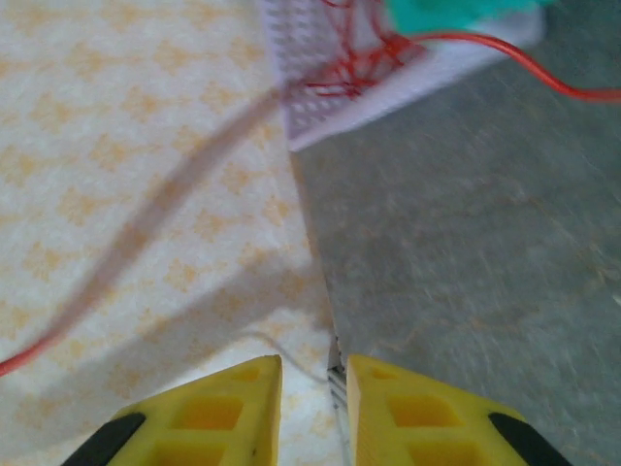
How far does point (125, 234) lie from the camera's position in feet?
1.978

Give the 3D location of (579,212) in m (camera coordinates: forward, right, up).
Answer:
(0.222, 0.157, 0.010)

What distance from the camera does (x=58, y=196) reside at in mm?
568

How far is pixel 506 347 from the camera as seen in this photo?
0.299m

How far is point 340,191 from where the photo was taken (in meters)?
0.506

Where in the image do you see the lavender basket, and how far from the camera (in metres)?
(339, 98), 0.413 metres

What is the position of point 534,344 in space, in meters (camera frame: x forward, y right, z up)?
(0.274, 0.160, -0.083)

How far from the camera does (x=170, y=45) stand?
24.51 inches

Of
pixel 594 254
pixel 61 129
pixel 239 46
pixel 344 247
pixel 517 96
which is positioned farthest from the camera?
pixel 239 46

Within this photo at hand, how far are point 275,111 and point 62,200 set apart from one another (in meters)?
0.375

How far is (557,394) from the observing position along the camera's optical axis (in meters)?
0.266

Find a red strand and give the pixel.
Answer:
(544, 73)

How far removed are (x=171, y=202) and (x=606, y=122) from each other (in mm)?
581

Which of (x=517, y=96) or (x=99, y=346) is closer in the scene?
(x=517, y=96)

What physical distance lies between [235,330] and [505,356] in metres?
0.476

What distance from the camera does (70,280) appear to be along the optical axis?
57.5 cm

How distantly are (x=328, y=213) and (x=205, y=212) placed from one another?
0.227 metres

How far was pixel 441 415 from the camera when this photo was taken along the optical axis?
70 millimetres

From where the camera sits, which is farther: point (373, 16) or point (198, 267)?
point (198, 267)
